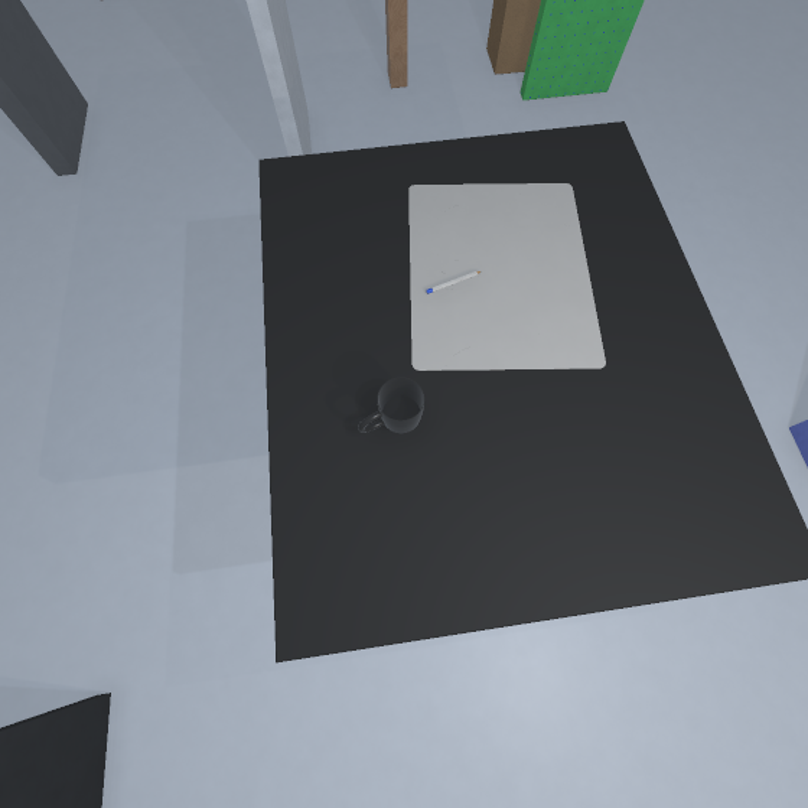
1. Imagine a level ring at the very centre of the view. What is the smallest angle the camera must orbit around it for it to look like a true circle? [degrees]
22
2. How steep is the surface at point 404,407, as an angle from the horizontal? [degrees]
0
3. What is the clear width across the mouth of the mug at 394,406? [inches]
2.7
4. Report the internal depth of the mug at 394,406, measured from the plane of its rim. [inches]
2.5
